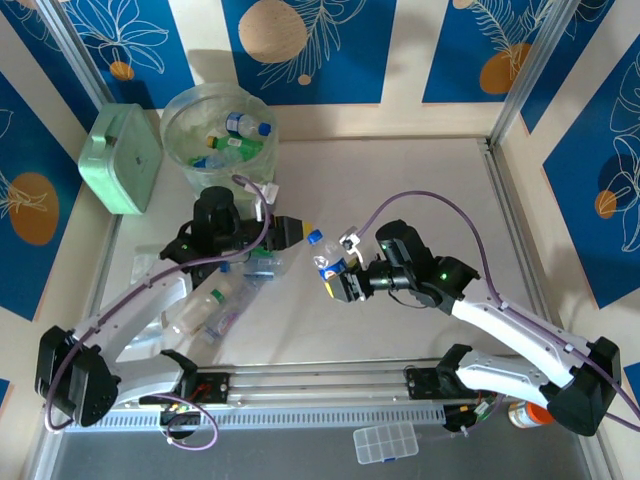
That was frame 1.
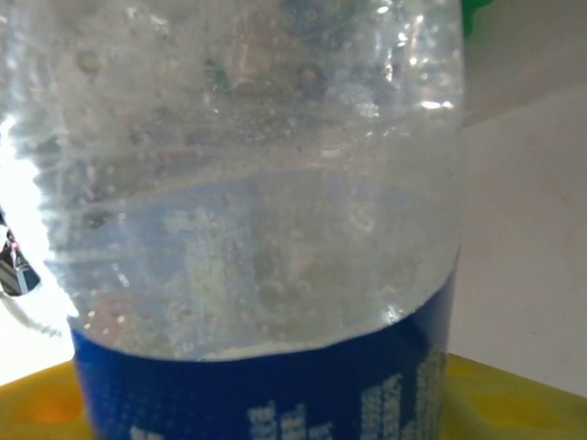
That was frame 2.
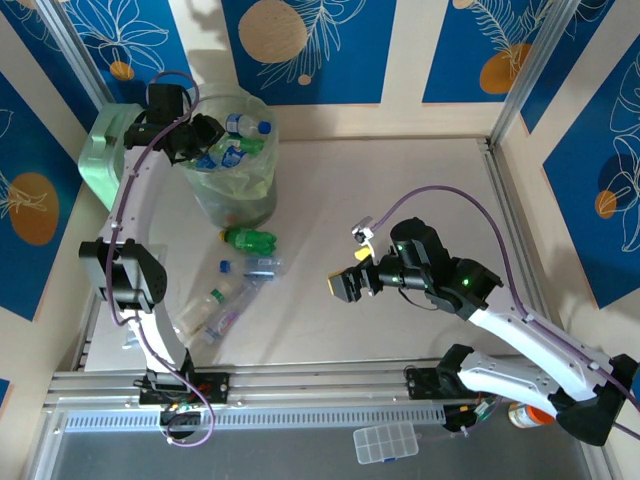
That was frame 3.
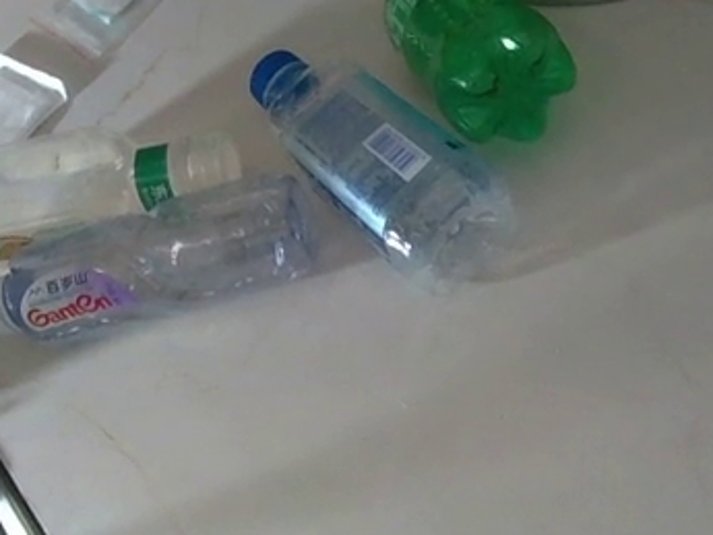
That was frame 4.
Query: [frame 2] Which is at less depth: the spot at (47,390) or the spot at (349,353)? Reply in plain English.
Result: Of the spot at (47,390) and the spot at (349,353), the one in front from the camera's view is the spot at (349,353).
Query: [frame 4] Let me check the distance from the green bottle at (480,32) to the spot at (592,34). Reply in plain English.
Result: The segment joining the green bottle at (480,32) and the spot at (592,34) has a length of 9.3 cm.
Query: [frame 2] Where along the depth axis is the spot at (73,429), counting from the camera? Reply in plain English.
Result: The range from the camera to the spot at (73,429) is 6.0 cm.
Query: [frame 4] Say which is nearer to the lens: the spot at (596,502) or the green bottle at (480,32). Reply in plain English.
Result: Between the green bottle at (480,32) and the spot at (596,502), the nearer to the camera turns out to be the spot at (596,502).
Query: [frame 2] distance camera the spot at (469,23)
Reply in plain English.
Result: The spot at (469,23) lies at roughly 30.0 cm from the camera.
